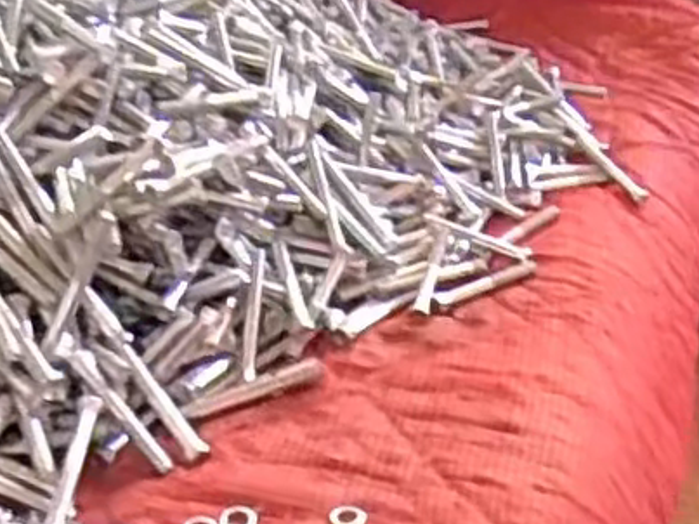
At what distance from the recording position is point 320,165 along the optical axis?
0.506 meters

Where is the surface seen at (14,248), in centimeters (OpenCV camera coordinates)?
(-13.0, -0.6, 42.8)

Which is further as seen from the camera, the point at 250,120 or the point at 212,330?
the point at 250,120

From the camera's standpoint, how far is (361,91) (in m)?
0.564

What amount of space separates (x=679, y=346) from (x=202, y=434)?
243 millimetres

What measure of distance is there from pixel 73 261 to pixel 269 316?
0.086 m

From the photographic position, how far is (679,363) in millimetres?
511

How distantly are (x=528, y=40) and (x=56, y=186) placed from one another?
1.321 feet

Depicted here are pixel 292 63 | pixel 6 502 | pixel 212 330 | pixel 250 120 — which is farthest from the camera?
pixel 292 63

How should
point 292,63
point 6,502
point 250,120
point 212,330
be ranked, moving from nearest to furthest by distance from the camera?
point 6,502
point 212,330
point 250,120
point 292,63

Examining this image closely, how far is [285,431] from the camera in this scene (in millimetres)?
419

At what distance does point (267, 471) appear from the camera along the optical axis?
399 millimetres

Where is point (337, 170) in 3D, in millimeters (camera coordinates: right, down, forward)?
(-5, -45, 515)

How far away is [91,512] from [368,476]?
0.100m

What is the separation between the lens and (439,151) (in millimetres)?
560

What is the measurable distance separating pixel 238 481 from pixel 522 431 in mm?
107

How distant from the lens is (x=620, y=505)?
40.4 centimetres

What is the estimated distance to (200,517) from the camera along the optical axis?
14.88 inches

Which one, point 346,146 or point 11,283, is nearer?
point 11,283

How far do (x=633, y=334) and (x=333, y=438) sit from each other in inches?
6.13

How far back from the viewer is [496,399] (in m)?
0.421

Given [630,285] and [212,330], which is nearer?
[212,330]

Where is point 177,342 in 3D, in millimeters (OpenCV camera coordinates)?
(-68, 32, 439)
